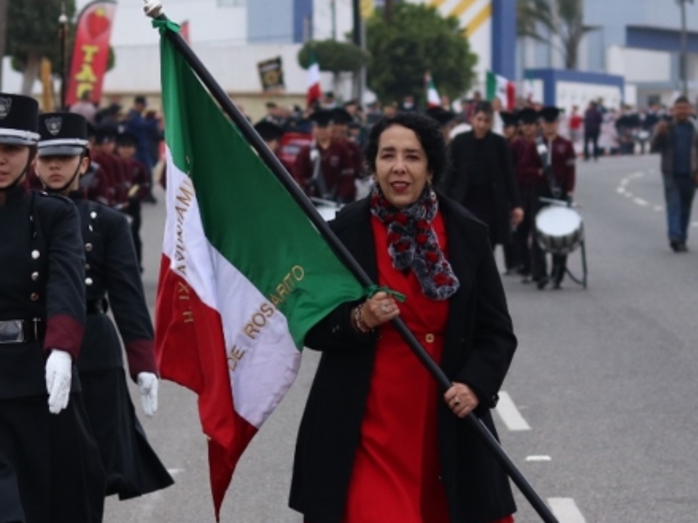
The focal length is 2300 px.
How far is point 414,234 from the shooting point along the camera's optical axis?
693 cm

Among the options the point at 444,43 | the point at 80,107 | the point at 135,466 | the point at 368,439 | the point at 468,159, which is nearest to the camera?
the point at 368,439

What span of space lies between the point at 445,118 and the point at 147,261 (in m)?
5.28

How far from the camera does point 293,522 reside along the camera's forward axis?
1046 cm

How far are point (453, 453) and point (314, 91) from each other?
131 ft

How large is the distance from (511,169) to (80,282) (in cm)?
1462

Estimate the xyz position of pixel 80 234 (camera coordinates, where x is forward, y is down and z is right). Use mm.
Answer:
(7305, -86, -852)

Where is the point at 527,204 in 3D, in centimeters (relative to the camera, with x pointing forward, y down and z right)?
(2368, -59, 183)

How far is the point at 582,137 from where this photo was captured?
7837cm

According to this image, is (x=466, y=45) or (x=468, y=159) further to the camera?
(x=466, y=45)

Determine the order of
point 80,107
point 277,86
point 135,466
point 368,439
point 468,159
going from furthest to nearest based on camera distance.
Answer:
1. point 277,86
2. point 80,107
3. point 468,159
4. point 135,466
5. point 368,439

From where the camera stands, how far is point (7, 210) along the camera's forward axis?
7.19 metres

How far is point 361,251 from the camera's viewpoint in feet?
22.8

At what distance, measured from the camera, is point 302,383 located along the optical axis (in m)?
16.3

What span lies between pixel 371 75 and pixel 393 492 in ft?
226

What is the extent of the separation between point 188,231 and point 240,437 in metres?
0.66

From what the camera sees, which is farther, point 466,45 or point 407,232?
point 466,45

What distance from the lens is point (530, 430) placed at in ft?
43.8

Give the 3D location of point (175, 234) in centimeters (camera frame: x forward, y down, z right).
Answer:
(714, -8, -54)

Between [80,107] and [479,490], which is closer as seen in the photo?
[479,490]

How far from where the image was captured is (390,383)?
691 cm

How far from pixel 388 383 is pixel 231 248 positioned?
2.32 feet

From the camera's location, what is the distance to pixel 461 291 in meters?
6.93
